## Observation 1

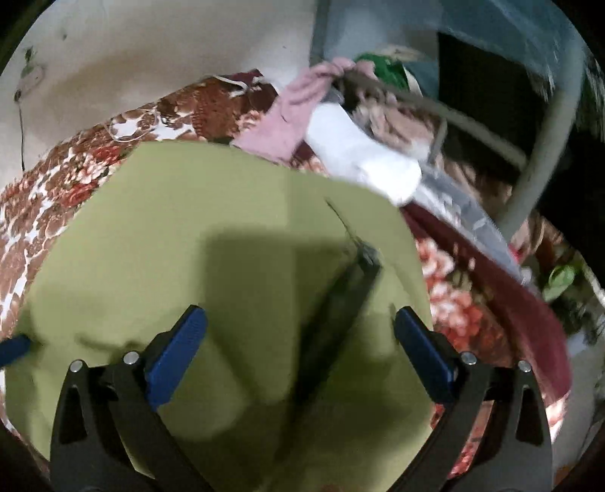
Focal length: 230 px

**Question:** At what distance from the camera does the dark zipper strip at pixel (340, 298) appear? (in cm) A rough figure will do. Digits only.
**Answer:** 12

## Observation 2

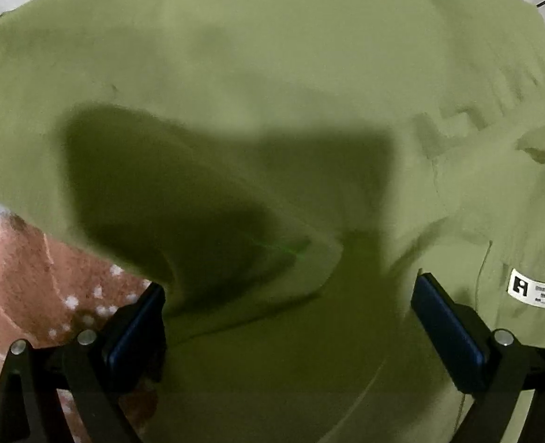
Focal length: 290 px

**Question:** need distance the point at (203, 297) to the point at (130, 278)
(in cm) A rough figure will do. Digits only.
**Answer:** 3

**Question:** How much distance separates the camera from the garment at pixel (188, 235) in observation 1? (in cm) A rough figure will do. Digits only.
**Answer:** 12

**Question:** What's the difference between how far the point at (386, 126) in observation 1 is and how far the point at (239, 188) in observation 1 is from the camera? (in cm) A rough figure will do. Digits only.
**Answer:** 31

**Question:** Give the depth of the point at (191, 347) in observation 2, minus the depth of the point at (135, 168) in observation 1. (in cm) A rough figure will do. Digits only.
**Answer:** -6

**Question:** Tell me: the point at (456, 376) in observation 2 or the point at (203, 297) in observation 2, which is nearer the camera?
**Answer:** point at (456, 376) in observation 2

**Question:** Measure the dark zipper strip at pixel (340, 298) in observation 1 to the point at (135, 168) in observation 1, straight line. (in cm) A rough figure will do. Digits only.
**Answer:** 20

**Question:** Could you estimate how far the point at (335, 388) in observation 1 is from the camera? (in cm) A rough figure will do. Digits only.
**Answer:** 10

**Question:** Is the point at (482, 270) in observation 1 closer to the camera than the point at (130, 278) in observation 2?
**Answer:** no

